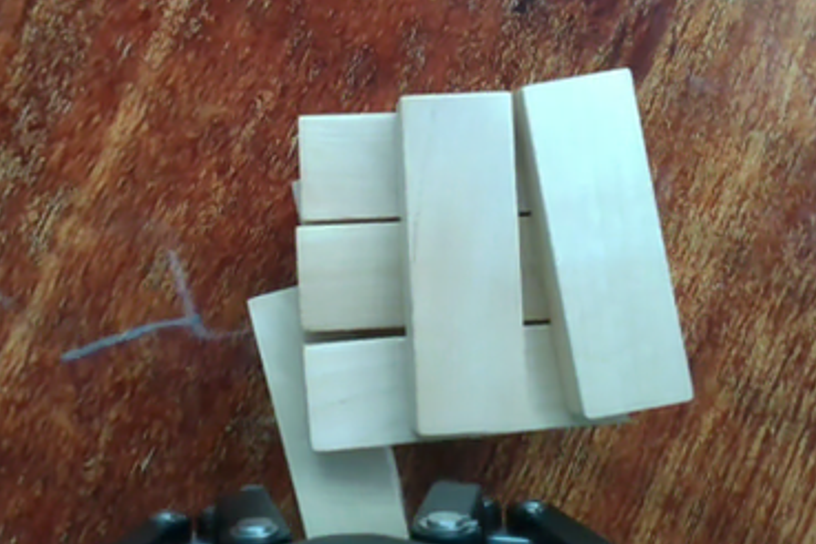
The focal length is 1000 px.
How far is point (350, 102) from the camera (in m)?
0.32
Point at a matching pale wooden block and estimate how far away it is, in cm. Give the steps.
Position in the image: (618, 341)
Opposite edges: (567, 81), (631, 411)
Size in pixels = √((631 − 567)² + (411 − 81)²) = 336 px
Real size ≈ 7.4 cm
Distance = focal length × real size ÷ size in pixels = 1000 × 7.4 ÷ 336 = 22.0 cm
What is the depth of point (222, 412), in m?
0.32
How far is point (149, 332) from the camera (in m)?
0.32
